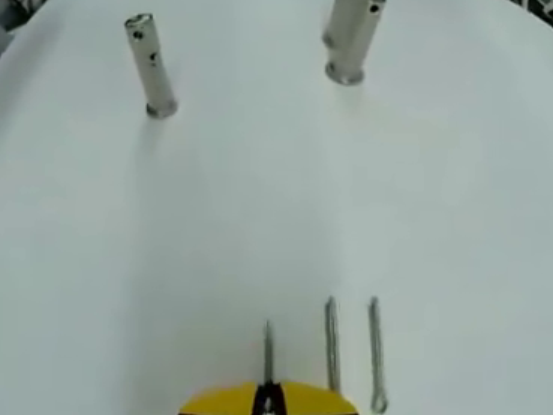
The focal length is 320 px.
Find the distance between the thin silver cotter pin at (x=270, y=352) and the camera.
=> 0.120 m
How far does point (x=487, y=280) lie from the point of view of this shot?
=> 0.144 m
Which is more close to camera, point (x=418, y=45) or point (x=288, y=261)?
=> point (x=288, y=261)
